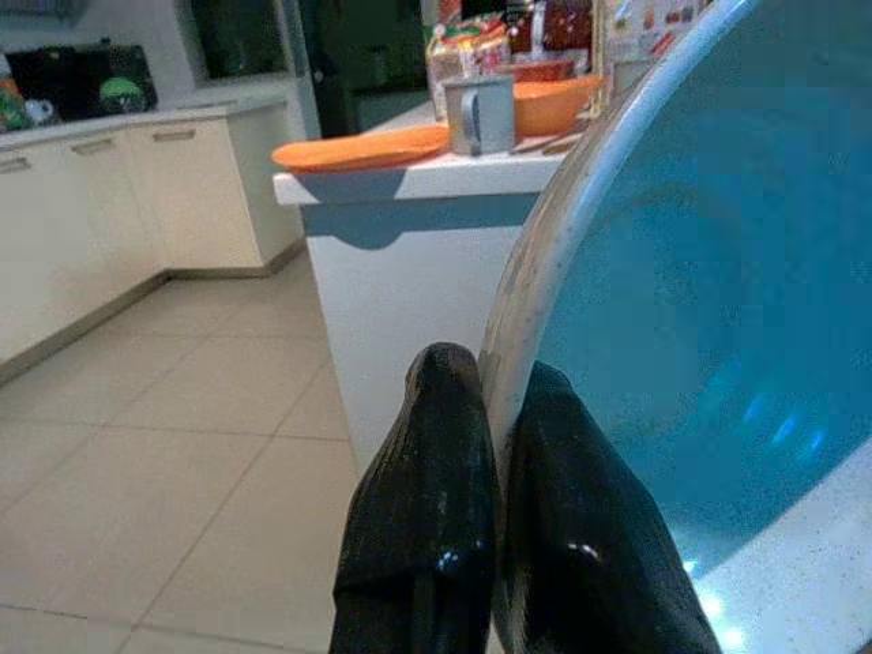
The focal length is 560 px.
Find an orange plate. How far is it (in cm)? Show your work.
Location: (341, 160)
Opposite edges: (276, 163), (449, 141)
Size in the image = sqrt((449 - 276)^2 + (163 - 141)^2) = 174 px
True size: about 19.7 cm
Distance = focal length * true size / size in the image = 560 * 19.7 / 174 = 63.4 cm
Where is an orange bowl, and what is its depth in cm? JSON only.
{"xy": [547, 105], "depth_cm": 66.8}
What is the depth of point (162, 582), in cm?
104.5
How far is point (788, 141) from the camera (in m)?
0.115
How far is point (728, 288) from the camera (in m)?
0.138
